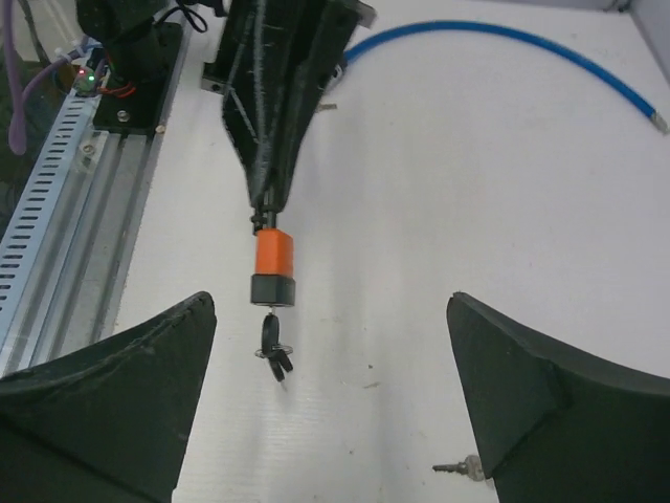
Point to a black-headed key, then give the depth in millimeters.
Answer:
(273, 337), 242 millimeters

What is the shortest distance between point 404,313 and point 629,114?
456 millimetres

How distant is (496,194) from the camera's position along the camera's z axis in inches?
18.60

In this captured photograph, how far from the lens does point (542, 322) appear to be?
401 millimetres

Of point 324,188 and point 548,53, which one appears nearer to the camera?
point 324,188

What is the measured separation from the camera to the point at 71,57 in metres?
0.523

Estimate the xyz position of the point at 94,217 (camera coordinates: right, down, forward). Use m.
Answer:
(-0.250, -0.038, 0.418)

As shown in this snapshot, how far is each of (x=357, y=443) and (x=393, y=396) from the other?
5.0 centimetres

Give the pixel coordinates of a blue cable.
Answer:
(500, 30)

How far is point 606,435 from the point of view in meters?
0.064

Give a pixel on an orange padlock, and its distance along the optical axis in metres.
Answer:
(273, 255), 0.226 metres

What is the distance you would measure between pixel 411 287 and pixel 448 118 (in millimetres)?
248

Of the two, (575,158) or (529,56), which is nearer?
(575,158)

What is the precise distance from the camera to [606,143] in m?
0.529

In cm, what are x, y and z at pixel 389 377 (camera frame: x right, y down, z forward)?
(4.8, 11.0, 36.4)

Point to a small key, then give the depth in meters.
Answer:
[461, 468], 0.332 meters

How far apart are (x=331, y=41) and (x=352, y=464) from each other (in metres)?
0.308

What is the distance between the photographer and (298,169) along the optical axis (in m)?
0.464

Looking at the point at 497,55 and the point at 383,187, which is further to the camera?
the point at 497,55

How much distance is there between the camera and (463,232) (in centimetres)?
44.4

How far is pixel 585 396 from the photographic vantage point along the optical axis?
7.0 centimetres
